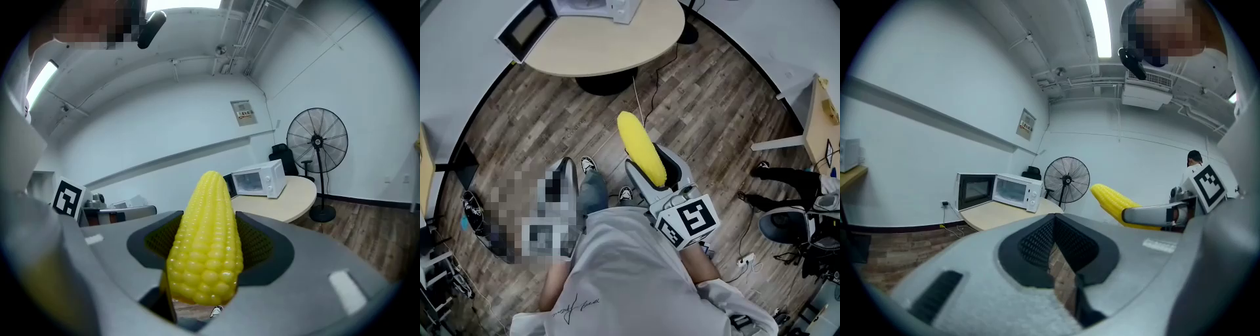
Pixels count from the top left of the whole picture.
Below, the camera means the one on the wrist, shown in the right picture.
[request] which of the black pedestal fan at 1066,179 and the round beige table at 991,216 does the camera see from farther away
Options: the black pedestal fan | the round beige table
[reply] the black pedestal fan
[request] Now find how far the corn at 1113,200 is from the round beige table at 991,216.
Options: 0.7 m | 0.1 m | 0.2 m | 0.4 m
[reply] 0.7 m
[request] When you look at this photo, can you tell me which of the two, the white microwave at 1012,191 or the corn at 1113,200, is positioned farther away from the camera that took it?
Options: the corn | the white microwave
[reply] the white microwave
[request] Does the gap between the lens and the point at 1096,193 exceed 0.4 m?
Options: No | Yes
[reply] No
